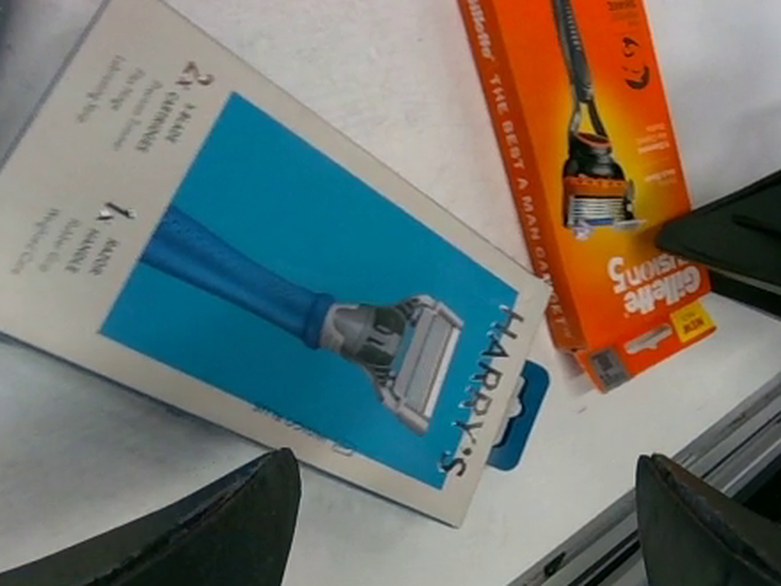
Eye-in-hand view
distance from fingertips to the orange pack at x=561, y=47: 24.4 cm
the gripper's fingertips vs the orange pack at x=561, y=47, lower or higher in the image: lower
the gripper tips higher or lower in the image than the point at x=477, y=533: higher
